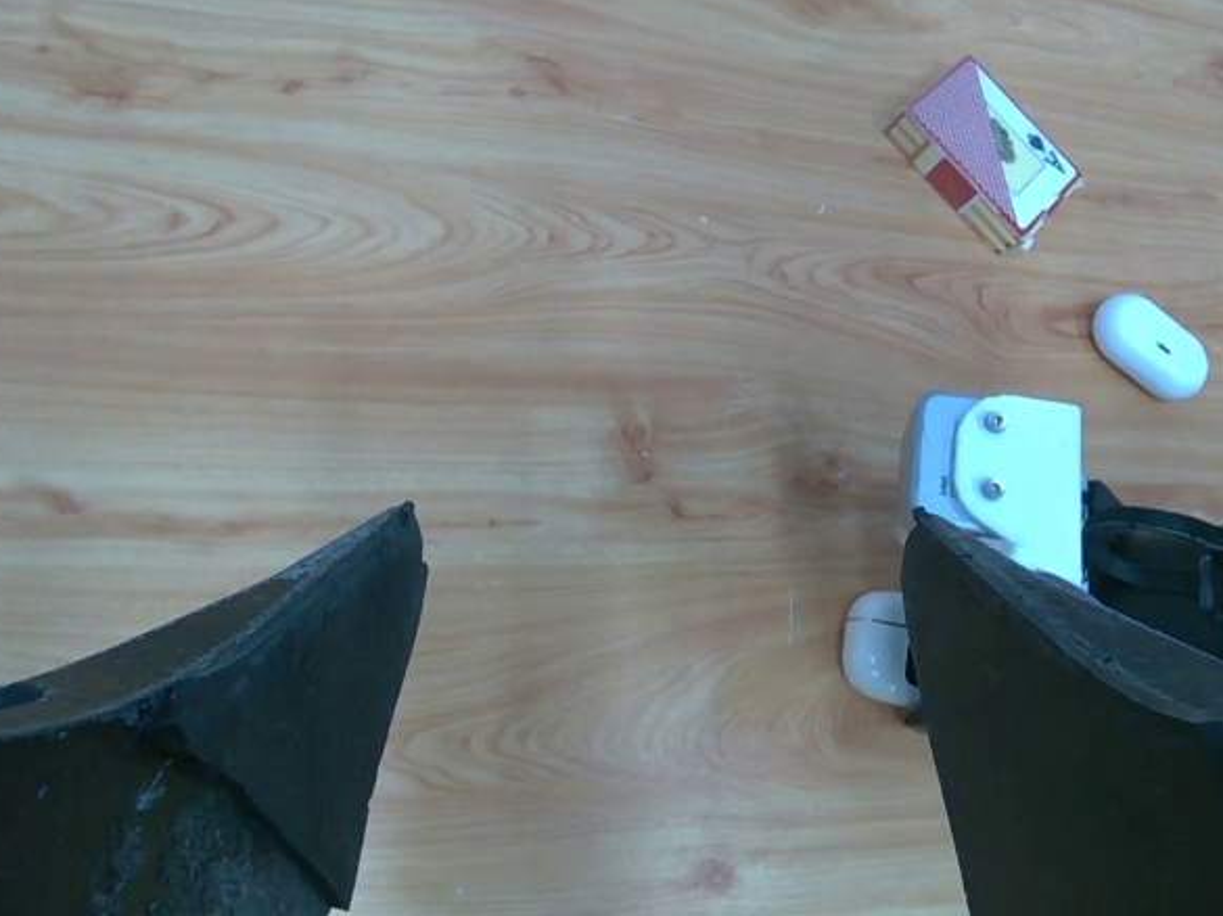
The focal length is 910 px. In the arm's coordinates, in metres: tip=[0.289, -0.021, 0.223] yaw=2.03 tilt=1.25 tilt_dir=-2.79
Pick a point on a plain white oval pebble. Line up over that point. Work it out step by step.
Plain white oval pebble: pixel (1150, 346)
Where the gripper would land: (496, 650)
Offset right in the picture ≈ 0.318 m
Offset up in the picture ≈ 0.160 m
Picture right, in the arm's axes = (cos(yaw), sin(yaw)) = (cos(2.03), sin(2.03)) = (-0.443, 0.896)
Picture up, in the arm's axes = (-sin(yaw), cos(yaw)) = (-0.896, -0.443)
Move = offset right * picture right + offset up * picture up = 0.318 * (-0.443, 0.896) + 0.160 * (-0.896, -0.443) = (-0.284, 0.214) m
Target = tip + move = (0.289, -0.021) + (-0.284, 0.214) = (0.005, 0.193) m
Distance to move = sqrt((-0.284)^2 + 0.214^2) = 0.356 m
Already lined up (within 0.02 m)? 0.356 >= 0.02, so no
